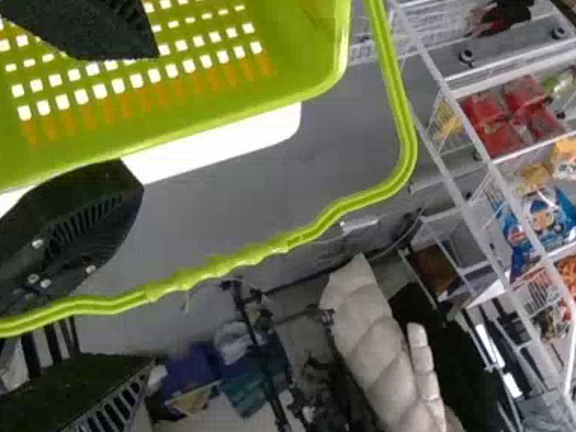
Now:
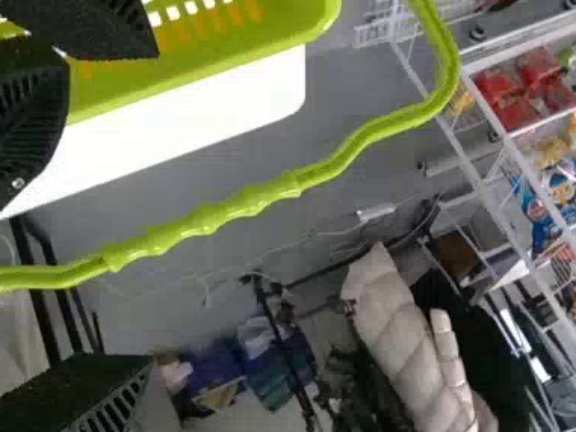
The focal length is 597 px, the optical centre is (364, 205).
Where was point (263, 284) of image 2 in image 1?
[243, 291]
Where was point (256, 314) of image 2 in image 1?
[234, 320]
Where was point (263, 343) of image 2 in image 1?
[240, 349]
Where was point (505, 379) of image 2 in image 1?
[478, 395]
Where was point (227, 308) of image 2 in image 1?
[205, 313]
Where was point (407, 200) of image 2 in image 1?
[390, 213]
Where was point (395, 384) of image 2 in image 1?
[369, 396]
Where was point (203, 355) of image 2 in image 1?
[177, 359]
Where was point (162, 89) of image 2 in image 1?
[175, 137]
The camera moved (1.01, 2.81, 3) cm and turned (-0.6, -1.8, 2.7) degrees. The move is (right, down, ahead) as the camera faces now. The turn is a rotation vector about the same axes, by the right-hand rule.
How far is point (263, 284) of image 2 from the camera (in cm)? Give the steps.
Same point in image 1: (243, 291)
Lens distortion: small
Corrected for the turn = (243, 291) rotated by (0.6, 1.8, -2.7) degrees = (267, 289)
Parallax in y = 289 - 284 = 5 px, too small to triangulate
Depth: about 351.4 cm
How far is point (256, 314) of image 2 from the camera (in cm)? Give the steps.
Same point in image 1: (234, 320)
Lens distortion: small
Corrected for the turn = (234, 320) rotated by (0.6, 1.8, -2.7) degrees = (259, 318)
Parallax in y = 318 - 314 = 4 px, too small to triangulate
Depth: about 396.9 cm
